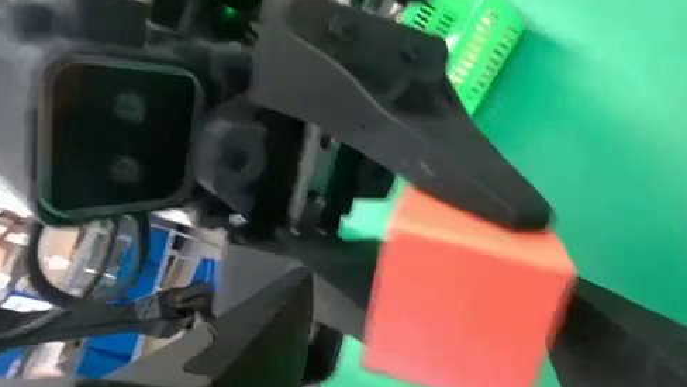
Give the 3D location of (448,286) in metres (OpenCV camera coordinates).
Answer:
(0.019, 0.017, 0.081)

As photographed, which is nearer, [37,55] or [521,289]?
[521,289]

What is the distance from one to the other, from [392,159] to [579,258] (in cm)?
19.3

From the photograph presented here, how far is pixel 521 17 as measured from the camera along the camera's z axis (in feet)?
1.195

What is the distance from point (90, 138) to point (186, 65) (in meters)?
0.034

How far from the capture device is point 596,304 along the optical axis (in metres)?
0.079

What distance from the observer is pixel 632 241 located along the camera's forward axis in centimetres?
22.2

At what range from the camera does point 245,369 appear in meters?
0.068

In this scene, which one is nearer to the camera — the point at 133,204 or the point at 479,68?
the point at 133,204

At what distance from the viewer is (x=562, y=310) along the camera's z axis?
3.32 inches

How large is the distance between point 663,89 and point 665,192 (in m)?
0.062

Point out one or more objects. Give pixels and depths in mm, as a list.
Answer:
- red block (468, 296): 81 mm

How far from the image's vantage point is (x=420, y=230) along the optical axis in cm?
8.0

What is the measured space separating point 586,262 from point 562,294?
19.0cm

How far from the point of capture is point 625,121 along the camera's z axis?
0.829 ft

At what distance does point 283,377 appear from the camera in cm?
8.4

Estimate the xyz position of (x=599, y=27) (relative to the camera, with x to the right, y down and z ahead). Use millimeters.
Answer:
(172, -112, 298)

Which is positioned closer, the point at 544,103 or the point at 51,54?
the point at 51,54
